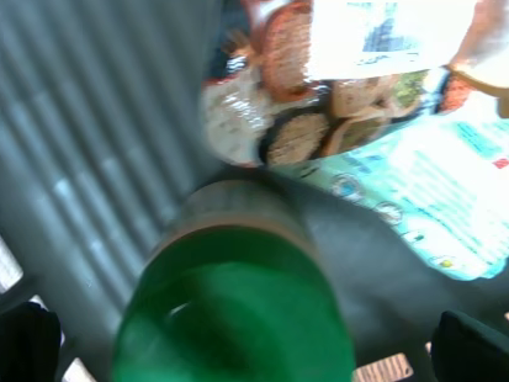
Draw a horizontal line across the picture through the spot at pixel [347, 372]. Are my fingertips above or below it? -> above
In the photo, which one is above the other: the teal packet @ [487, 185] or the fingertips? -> the teal packet @ [487, 185]
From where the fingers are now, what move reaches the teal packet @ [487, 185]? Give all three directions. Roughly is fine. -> right by 4 inches, then up by 0 inches, then forward by 2 inches
